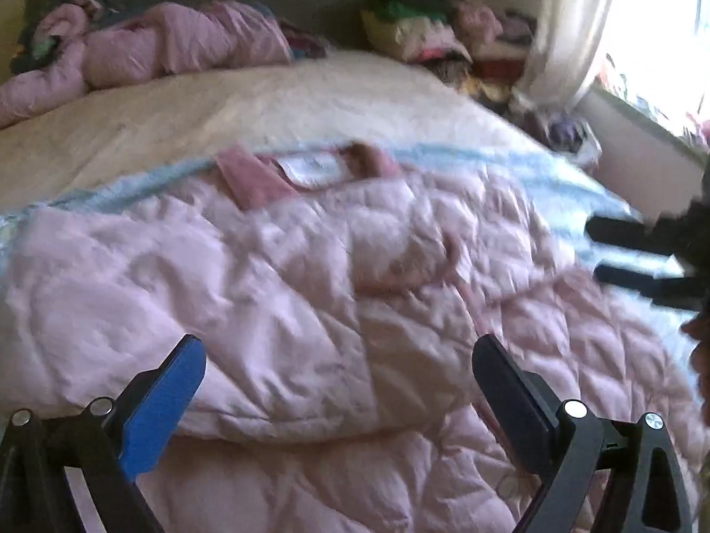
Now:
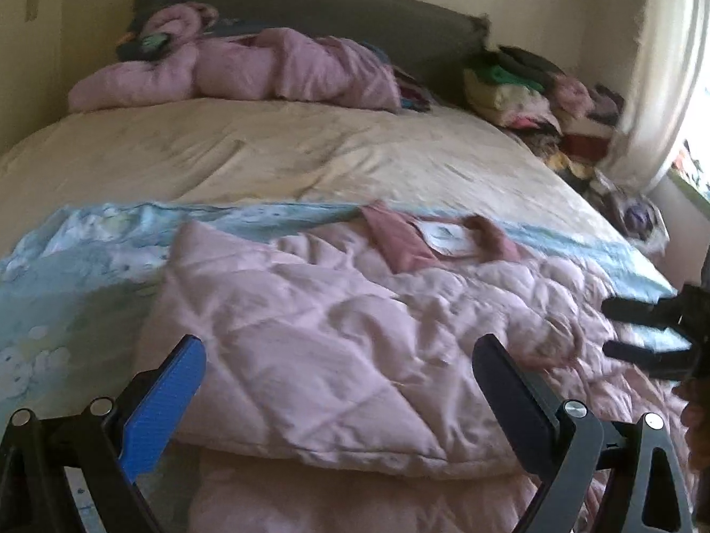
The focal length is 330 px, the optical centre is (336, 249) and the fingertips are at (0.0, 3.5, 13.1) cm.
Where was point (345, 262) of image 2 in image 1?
[193, 214]
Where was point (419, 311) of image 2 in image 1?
[237, 245]
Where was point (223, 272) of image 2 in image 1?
[44, 247]
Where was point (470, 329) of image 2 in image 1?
[297, 257]
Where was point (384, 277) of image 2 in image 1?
[227, 220]
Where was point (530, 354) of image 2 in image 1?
[383, 275]
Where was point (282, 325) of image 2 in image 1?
[86, 285]
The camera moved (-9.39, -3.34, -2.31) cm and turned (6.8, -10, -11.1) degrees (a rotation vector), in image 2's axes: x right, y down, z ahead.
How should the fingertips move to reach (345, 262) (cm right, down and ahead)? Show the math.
Same point in image 1: (193, 214)
Lens distortion: too large to triangulate
Depth ~ 35.5 cm
Right of the camera = (x - centre x) * depth / focal length = (345 - 336) * 35.5 / 330 = 1.0 cm
Down from the camera = (y - centre y) * depth / focal length = (262 - 249) * 35.5 / 330 = 1.4 cm
Offset = (right, down, depth) - fingertips = (1.0, 1.4, 35.5) - (0.0, 3.5, 13.1) = (1.0, -2.1, 22.4) cm
Between the fingers? no
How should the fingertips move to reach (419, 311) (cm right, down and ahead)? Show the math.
Same point in image 1: (237, 245)
Lens distortion: small
Corrected for the turn = (237, 245) rotated by (-6.8, 10, 11.1) degrees = (296, 271)
Disparity in x = 296 - 419 = -123 px
Pixels from centre = 296 - 336 = -40 px
Depth = (focal length * move right - pixels from centre * move ahead) / disparity = (330 * (-9.39) - (-40) * (-2.31)) / (-123) = (-3098.7 - 92.4) / (-123) = -3191.1 / (-123) = 25.9 cm
Right of the camera ~ 6.7 cm
Down from the camera ~ 5.0 cm
Offset = (right, down, depth) - fingertips = (6.7, 5.0, 25.9) - (0.0, 3.5, 13.1) = (6.7, 1.5, 12.8) cm
Between the fingers? no
